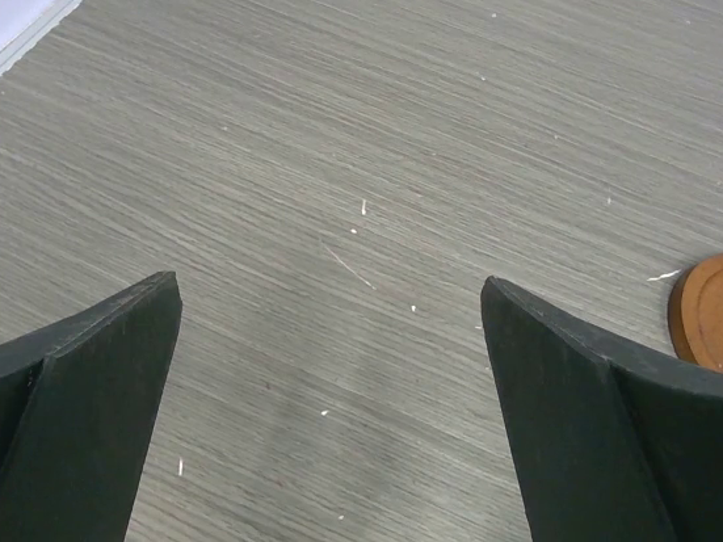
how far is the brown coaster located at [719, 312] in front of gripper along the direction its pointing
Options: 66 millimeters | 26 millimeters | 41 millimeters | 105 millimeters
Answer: 66 millimeters
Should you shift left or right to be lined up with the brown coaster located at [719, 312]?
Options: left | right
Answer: right
